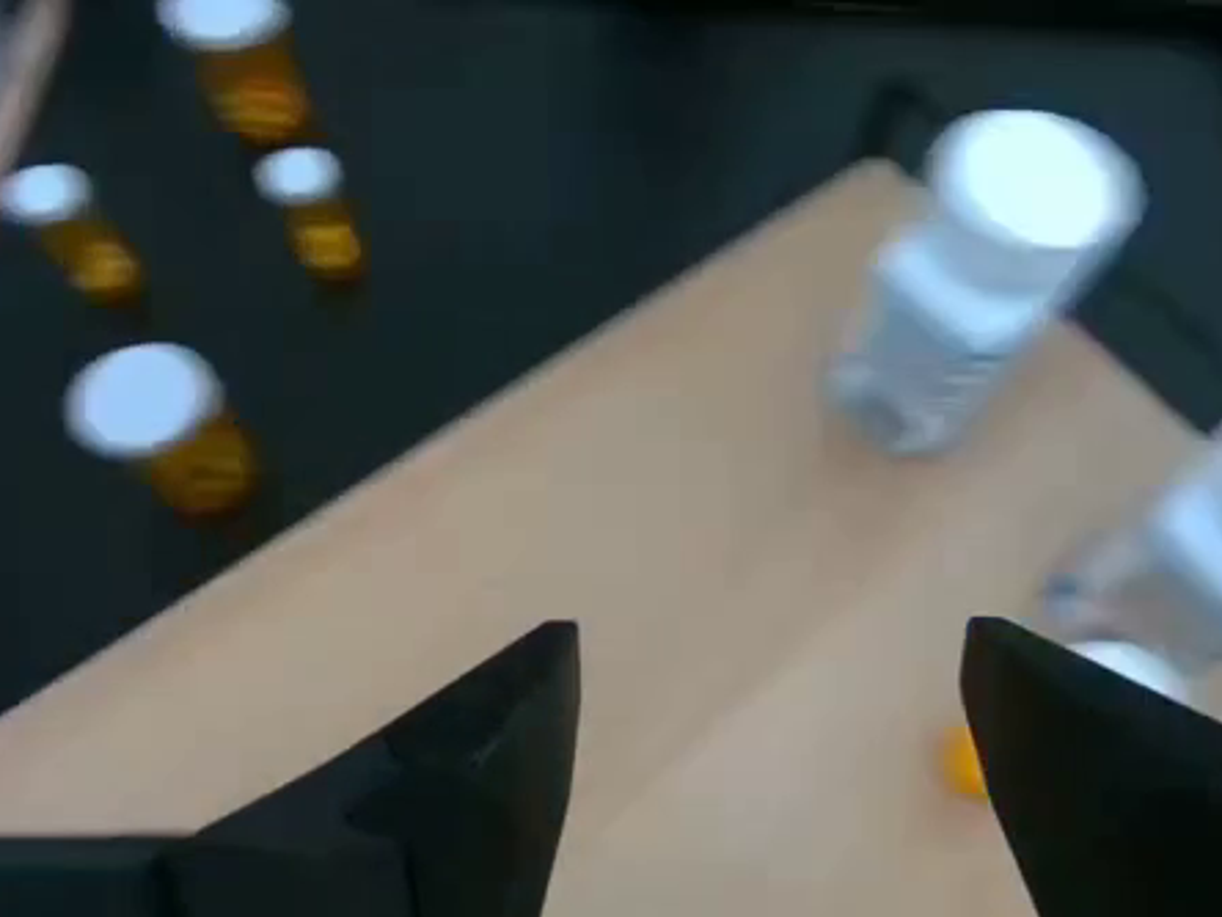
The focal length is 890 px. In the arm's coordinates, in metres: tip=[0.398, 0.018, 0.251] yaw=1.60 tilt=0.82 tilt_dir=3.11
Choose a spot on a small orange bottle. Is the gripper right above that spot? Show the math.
Small orange bottle: at (48, 191)
Going straight down, the gripper lands at: (698, 785)
Gap right in the image ≈ -0.266 m
Gap up in the image ≈ 0.244 m
Image right, in the arm's axes = (cos(yaw), sin(yaw)) = (cos(1.60), sin(1.60)) = (-0.029, 1.000)
Image up, in the arm's axes = (-sin(yaw), cos(yaw)) = (-1.000, -0.029)
Move = gap right * image right + gap up * image up = -0.266 * (-0.029, 1.000) + 0.244 * (-1.000, -0.029) = (-0.236, -0.273) m
Target = tip + move = (0.398, 0.018) + (-0.236, -0.273) = (0.162, -0.255) m
Length of the move = sqrt((-0.236)^2 + (-0.273)^2) = 0.361 m
Lined up (within 0.02 m)? 0.361 >= 0.02, so no
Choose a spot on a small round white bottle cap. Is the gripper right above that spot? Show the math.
Small round white bottle cap: at (144, 395)
Going straight down, the gripper lands at: (698, 785)
Gap right in the image ≈ -0.200 m
Gap up in the image ≈ 0.146 m
Image right, in the arm's axes = (cos(yaw), sin(yaw)) = (cos(1.60), sin(1.60)) = (-0.029, 1.000)
Image up, in the arm's axes = (-sin(yaw), cos(yaw)) = (-1.000, -0.029)
Move = gap right * image right + gap up * image up = -0.200 * (-0.029, 1.000) + 0.146 * (-1.000, -0.029) = (-0.140, -0.204) m
Target = tip + move = (0.398, 0.018) + (-0.140, -0.204) = (0.258, -0.186) m
Length of the move = sqrt((-0.140)^2 + (-0.204)^2) = 0.247 m
Lined up (within 0.02 m)? 0.247 >= 0.02, so no
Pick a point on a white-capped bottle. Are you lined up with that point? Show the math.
White-capped bottle: at (994, 260)
Going straight down, the gripper lands at: (698, 785)
Gap right in the image ≈ 0.057 m
Gap up in the image ≈ 0.096 m
Image right, in the arm's axes = (cos(yaw), sin(yaw)) = (cos(1.60), sin(1.60)) = (-0.029, 1.000)
Image up, in the arm's axes = (-sin(yaw), cos(yaw)) = (-1.000, -0.029)
Move = gap right * image right + gap up * image up = 0.057 * (-0.029, 1.000) + 0.096 * (-1.000, -0.029) = (-0.098, 0.054) m
Target = tip + move = (0.398, 0.018) + (-0.098, 0.054) = (0.300, 0.072) m
Length of the move = sqrt((-0.098)^2 + 0.054^2) = 0.112 m
Lined up (within 0.02 m)? 0.112 >= 0.02, so no
